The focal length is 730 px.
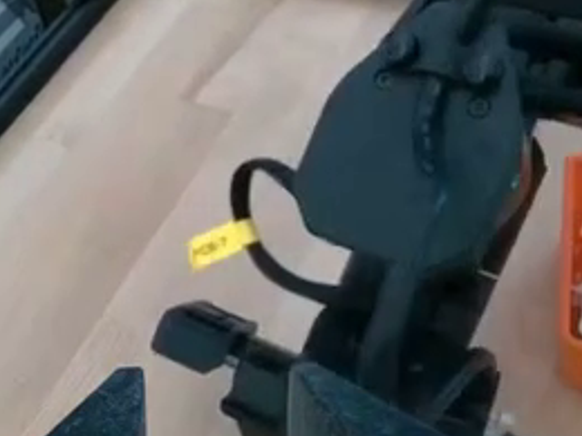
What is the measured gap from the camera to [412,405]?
235 mm

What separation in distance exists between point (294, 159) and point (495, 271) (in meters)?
0.21

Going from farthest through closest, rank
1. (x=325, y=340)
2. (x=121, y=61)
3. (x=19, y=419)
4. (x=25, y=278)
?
(x=121, y=61) > (x=25, y=278) > (x=19, y=419) > (x=325, y=340)

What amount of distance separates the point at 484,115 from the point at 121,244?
0.28 metres

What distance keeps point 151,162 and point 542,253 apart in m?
0.25

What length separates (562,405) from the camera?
1.225ft

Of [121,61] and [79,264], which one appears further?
[121,61]

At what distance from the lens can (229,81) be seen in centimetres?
53.7

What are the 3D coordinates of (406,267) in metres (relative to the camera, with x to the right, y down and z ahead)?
(0.031, 0.014, 0.213)

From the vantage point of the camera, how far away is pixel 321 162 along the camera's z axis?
0.728ft

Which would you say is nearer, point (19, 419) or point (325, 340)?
point (325, 340)

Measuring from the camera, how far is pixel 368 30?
1.841ft

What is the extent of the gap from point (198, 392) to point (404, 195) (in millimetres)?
211

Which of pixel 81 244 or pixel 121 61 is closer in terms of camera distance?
pixel 81 244

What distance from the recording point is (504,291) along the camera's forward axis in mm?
414

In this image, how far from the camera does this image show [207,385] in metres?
0.39

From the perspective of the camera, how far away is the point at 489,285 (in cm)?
28.9

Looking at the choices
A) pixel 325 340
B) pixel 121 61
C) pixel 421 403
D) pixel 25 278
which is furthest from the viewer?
pixel 121 61

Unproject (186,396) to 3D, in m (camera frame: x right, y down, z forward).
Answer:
(-0.056, 0.096, 0.381)

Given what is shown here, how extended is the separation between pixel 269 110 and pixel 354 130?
30.0 cm

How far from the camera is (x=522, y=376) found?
383 mm

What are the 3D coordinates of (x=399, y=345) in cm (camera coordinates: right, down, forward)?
(3.3, 4.1, 23.9)
